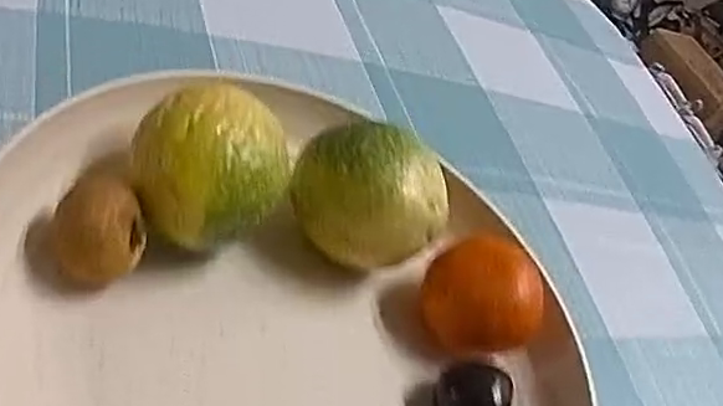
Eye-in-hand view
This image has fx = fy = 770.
1. If the brown fruit seen at <101, 225> were knocked straight sideways toward the farther of the photo's left and right edges, which edge would it head for, right or left?
Right
2. If the orange fruit seen at <480, 292> started tipping sideways toward the brown fruit seen at <101, 225>, which side of the orange fruit seen at <480, 292>, left or right as the camera sees it, would need a brace?
Left
